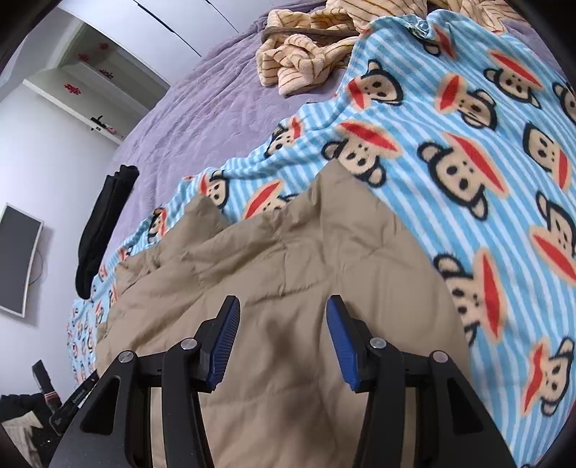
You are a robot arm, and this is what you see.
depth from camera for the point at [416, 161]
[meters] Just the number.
0.169
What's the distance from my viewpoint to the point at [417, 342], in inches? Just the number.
4.1
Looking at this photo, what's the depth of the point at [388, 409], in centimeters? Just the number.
4.5
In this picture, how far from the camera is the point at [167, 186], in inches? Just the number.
17.0
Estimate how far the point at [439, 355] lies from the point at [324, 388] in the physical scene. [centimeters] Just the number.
8.8
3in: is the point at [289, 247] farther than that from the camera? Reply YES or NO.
YES
